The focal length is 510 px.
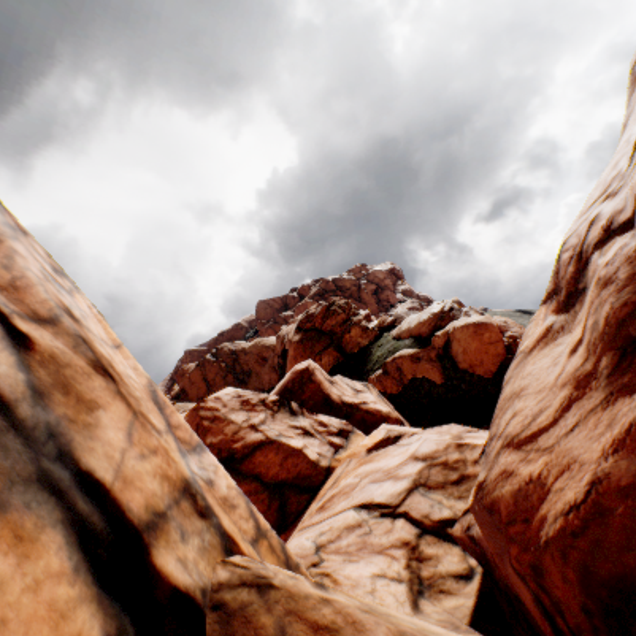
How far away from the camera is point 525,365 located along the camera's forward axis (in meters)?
9.69

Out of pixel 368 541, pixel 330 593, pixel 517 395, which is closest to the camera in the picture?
pixel 330 593

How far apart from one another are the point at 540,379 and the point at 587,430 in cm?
236

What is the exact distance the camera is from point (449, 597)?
9560mm

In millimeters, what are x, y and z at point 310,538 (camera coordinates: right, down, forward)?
(-191, 5082, 11929)

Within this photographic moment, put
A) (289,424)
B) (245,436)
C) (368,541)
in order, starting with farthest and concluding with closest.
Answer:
(289,424) → (245,436) → (368,541)

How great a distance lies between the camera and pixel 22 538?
14.3 ft

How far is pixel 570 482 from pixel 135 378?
6.79 m

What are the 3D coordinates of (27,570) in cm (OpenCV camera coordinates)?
(-240, 208, 424)

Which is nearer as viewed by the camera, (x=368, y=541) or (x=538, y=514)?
(x=538, y=514)

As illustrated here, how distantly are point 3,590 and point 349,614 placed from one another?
3811mm

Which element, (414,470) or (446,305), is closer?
(414,470)

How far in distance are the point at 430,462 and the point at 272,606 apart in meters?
7.84

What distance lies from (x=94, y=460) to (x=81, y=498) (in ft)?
1.96

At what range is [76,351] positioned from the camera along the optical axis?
6937 millimetres

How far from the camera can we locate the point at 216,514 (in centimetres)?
769

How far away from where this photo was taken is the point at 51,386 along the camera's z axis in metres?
5.89

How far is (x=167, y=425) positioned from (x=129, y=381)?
3.44 ft

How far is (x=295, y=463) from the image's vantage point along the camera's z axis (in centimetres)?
1914

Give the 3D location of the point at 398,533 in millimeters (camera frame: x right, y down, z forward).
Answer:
(1746, 4660, 11200)

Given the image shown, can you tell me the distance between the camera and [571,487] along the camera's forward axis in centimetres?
590

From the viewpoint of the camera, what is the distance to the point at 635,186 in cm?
750

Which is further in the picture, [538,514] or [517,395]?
[517,395]
